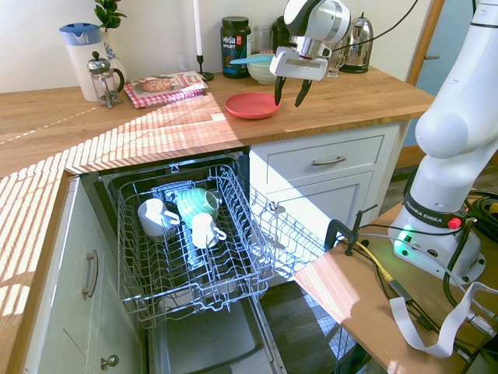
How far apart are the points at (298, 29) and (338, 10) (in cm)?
11.3
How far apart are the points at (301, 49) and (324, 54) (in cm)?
8.5
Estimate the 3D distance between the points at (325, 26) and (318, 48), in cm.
13.0
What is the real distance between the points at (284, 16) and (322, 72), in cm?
26.4
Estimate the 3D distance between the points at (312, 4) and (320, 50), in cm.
20.9
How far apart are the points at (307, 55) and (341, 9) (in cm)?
16.4
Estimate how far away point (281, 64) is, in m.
0.898
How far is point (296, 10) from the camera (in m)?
0.735
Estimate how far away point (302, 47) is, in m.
0.886
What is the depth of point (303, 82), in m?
1.004
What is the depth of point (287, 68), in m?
0.917
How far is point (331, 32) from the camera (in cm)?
78.3
